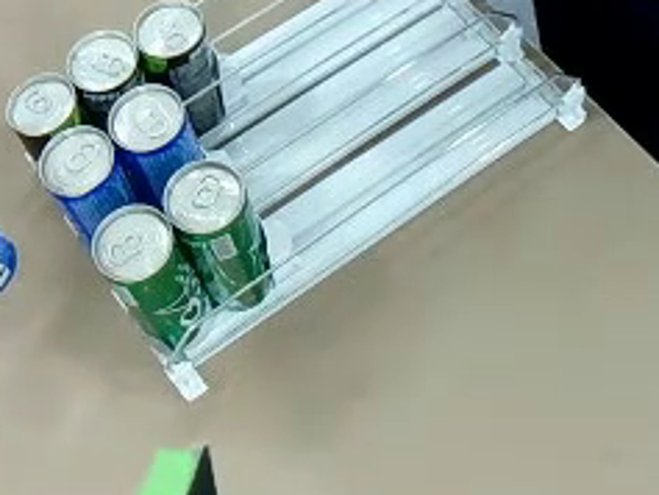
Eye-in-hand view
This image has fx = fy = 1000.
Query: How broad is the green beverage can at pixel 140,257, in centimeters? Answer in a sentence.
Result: The green beverage can at pixel 140,257 has a width of 4.7 centimeters.
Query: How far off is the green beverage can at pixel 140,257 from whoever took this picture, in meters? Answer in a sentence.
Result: Looking through the camera, the green beverage can at pixel 140,257 is about 0.582 meters away.
